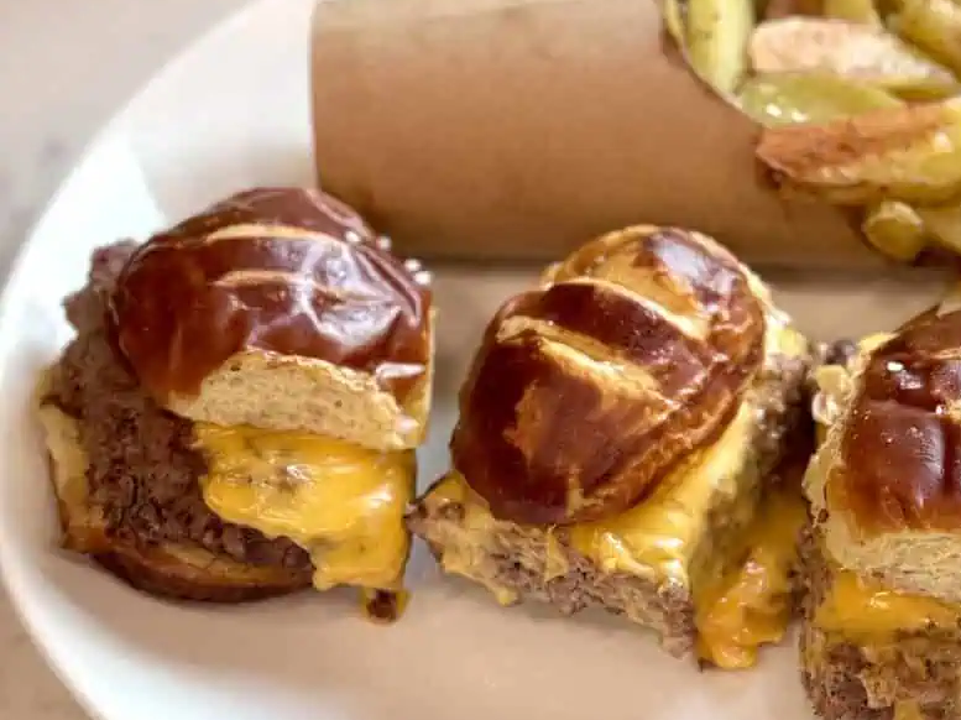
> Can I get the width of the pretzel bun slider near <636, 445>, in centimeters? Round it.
I'd say 6 centimeters.
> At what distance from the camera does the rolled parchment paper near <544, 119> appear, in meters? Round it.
About 0.65 meters.
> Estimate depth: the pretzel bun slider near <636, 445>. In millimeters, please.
It's roughly 583 millimeters from the lens.
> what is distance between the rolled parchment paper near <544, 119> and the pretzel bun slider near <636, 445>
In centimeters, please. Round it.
Approximately 9 centimeters.
